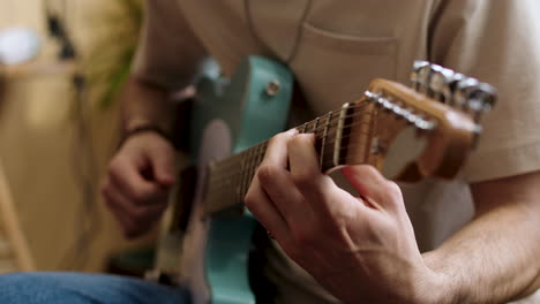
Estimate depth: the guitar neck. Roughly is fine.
1.14 m
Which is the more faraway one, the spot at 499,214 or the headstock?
The spot at 499,214
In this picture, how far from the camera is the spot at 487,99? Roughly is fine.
0.95 m
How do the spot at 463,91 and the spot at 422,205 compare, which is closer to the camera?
The spot at 463,91
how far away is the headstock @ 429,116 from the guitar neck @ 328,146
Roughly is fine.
0.21 m
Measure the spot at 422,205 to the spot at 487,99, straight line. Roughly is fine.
0.47 m
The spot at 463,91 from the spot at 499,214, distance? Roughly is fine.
0.42 m
